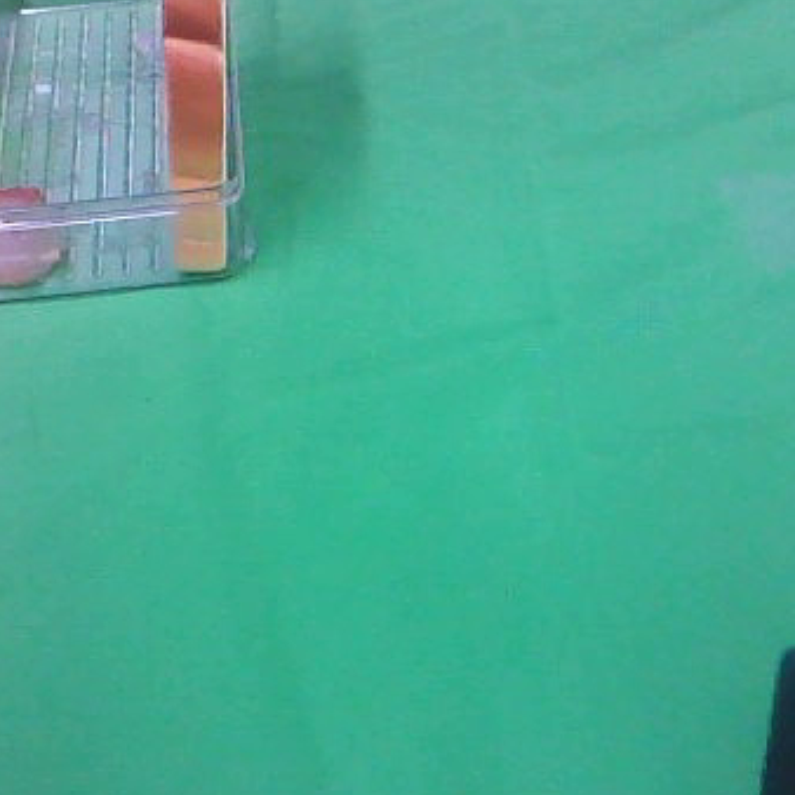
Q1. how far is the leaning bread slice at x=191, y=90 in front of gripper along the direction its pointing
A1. 11.1 inches

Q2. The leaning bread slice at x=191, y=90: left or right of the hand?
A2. left

